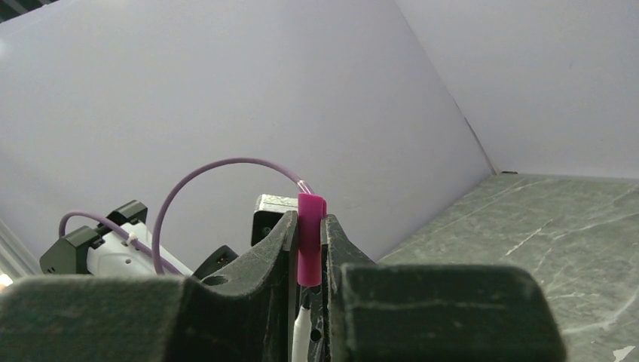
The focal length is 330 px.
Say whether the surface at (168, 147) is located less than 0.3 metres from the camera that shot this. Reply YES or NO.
NO
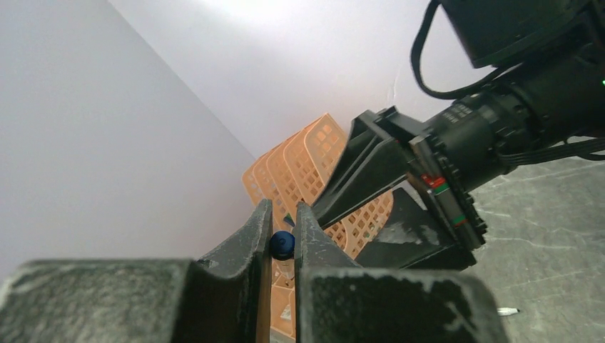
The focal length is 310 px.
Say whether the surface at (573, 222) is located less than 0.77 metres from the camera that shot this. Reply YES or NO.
YES
